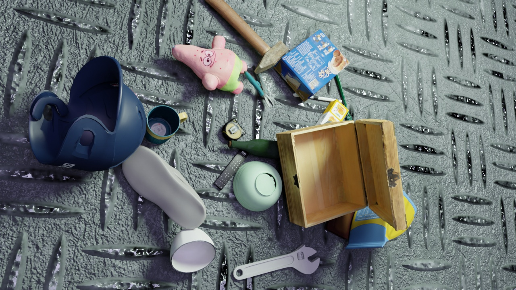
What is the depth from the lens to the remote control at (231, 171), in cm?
108.0
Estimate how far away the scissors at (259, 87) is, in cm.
115.5
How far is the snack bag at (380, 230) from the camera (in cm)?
114.4
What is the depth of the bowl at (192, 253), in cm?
94.5
